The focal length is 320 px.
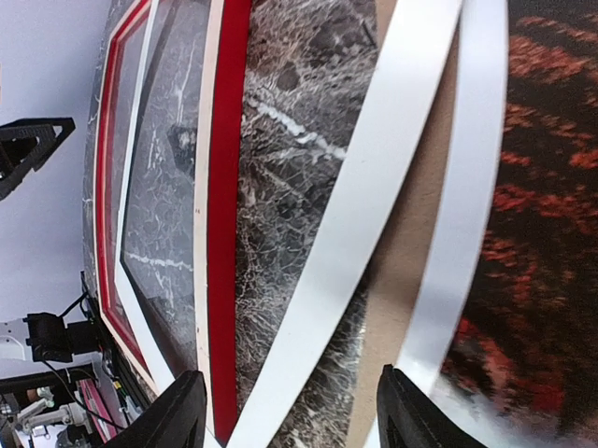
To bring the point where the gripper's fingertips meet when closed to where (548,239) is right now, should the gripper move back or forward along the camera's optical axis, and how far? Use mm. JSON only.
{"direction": "back", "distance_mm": 20}

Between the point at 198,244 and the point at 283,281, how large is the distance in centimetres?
5.6

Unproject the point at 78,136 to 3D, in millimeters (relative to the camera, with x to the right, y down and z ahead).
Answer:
(-461, -192, 573)

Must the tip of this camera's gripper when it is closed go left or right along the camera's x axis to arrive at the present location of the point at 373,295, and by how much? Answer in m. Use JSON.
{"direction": "right", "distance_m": 0.031}

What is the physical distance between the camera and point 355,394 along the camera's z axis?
0.13 meters

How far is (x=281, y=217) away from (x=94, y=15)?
723mm

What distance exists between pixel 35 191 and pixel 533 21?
2.565ft

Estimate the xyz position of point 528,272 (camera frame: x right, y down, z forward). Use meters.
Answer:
(0.073, 0.014, 0.079)

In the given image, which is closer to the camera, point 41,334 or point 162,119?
point 162,119

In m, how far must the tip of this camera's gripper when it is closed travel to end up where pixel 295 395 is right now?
0.06

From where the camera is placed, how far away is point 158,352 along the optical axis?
0.26 meters

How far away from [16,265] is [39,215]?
0.13 metres

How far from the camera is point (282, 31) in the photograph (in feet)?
0.50

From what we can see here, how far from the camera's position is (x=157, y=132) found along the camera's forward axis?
0.876ft

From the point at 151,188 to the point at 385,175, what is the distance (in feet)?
0.77

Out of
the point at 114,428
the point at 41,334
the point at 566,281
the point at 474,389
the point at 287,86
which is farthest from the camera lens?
the point at 114,428

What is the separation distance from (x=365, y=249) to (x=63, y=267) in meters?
0.76

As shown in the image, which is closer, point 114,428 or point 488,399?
point 488,399

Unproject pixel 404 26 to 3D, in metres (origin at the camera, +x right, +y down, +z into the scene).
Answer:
(0.041, -0.071, 0.095)

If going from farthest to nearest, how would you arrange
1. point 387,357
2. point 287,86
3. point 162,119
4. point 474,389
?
point 162,119 → point 287,86 → point 387,357 → point 474,389

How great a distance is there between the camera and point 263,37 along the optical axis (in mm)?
163

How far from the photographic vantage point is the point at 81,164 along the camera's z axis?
59.4 centimetres

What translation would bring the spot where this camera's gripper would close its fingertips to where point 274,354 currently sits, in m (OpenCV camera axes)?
(-0.008, 0.012, 0.055)

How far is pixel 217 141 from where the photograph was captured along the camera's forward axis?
0.560 feet

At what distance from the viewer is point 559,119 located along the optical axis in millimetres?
68

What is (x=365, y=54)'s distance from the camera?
119 millimetres

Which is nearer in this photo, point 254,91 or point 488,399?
point 488,399
